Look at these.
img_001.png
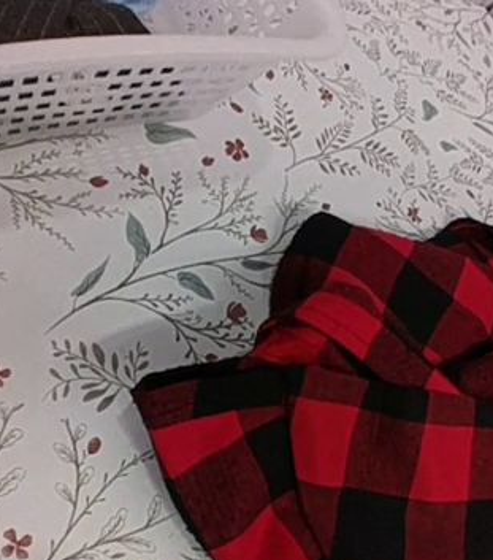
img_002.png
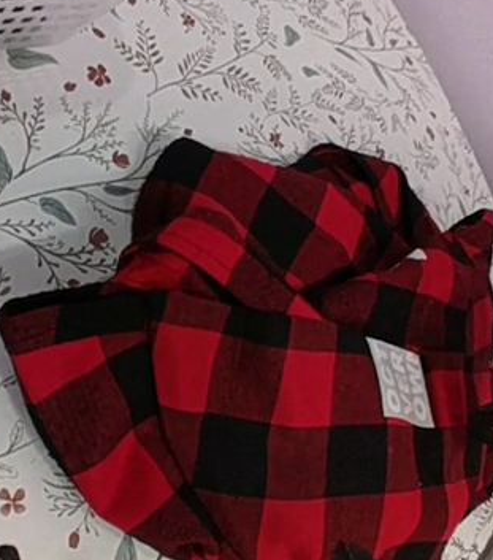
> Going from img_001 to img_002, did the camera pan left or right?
right
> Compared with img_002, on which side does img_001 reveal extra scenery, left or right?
left
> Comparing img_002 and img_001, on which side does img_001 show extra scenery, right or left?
left
